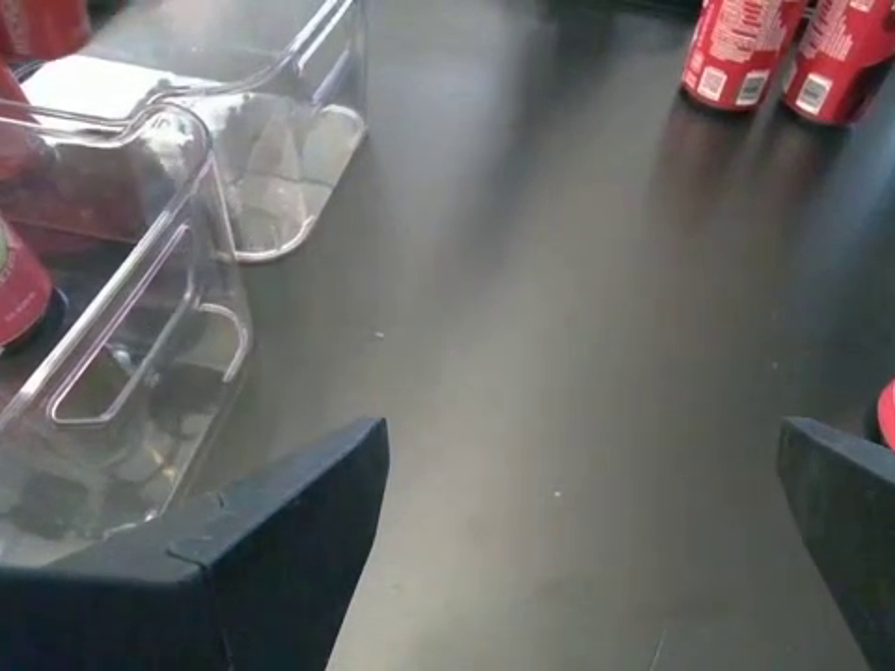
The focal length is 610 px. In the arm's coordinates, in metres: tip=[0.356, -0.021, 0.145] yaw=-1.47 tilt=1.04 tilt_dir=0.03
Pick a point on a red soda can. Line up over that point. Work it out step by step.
Red soda can: pixel (38, 40)
Going straight down, the gripper lands at: (522, 646)
Error right in the image ≈ -0.270 m
Error up in the image ≈ 0.271 m
Image right, in the arm's axes = (cos(yaw), sin(yaw)) = (cos(-1.47), sin(-1.47)) = (0.101, -0.995)
Image up, in the arm's axes = (-sin(yaw), cos(yaw)) = (0.995, 0.101)
Move = error right × image right + error up × image up = -0.270 × (0.101, -0.995) + 0.271 × (0.995, 0.101) = (0.242, 0.296) m
New position = tip + move = (0.356, -0.021) + (0.242, 0.296) = (0.598, 0.275) m
Distance to move = √(0.242² + 0.296²) = 0.382 m
Lined up to begin with (within 0.02 m)? 0.382 ≥ 0.02, so no
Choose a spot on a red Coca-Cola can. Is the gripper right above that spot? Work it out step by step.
Red Coca-Cola can: pixel (746, 28)
Going straight down, the gripper lands at: (522, 646)
Error right in the image ≈ 0.131 m
Error up in the image ≈ 0.349 m
Image right, in the arm's axes = (cos(yaw), sin(yaw)) = (cos(-1.47), sin(-1.47)) = (0.101, -0.995)
Image up, in the arm's axes = (-sin(yaw), cos(yaw)) = (0.995, 0.101)
Move = error right × image right + error up × image up = 0.131 × (0.101, -0.995) + 0.349 × (0.995, 0.101) = (0.360, -0.095) m
New position = tip + move = (0.356, -0.021) + (0.360, -0.095) = (0.716, -0.116) m
Distance to move = √(0.360² + (-0.095)²) = 0.372 m
Lined up (within 0.02 m)? 0.372 ≥ 0.02, so no
